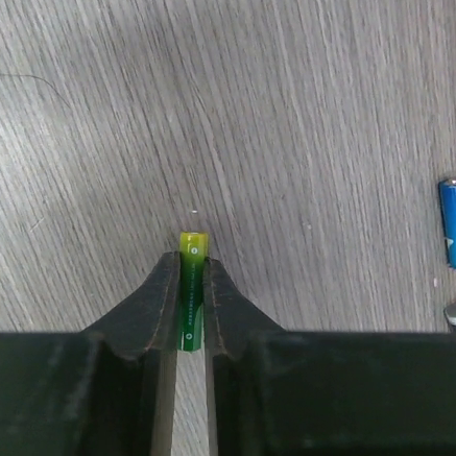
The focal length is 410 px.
[request] Is the blue battery at (453, 189) located at the right of the gripper, in this picture? Answer in JSON.
[reply] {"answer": true}
[request] At what distance from the camera does the green battery at (193, 246) appear? Report lengths in cm. Answer in JSON.
[reply] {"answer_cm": 14.2}
[request] Measure the sideways offset of the green battery at (193, 246) from the jaws. Report lengths in cm. Answer in JSON. Positive means right.
[reply] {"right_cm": 0.1}
